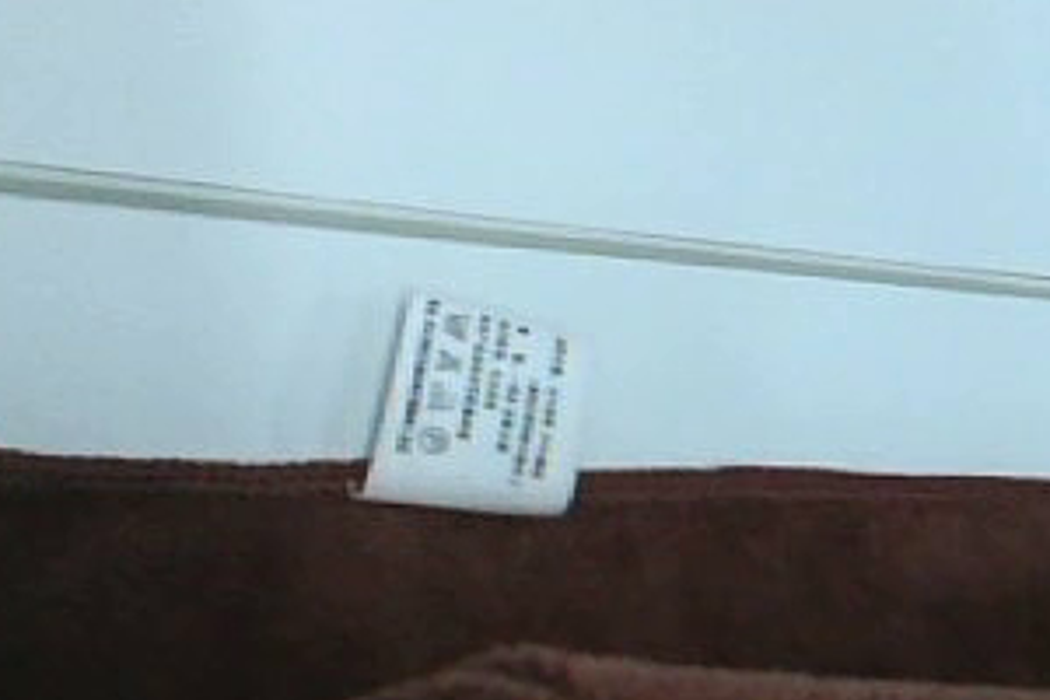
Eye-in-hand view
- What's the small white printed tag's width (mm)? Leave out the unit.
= 28
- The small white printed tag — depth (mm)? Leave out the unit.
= 232
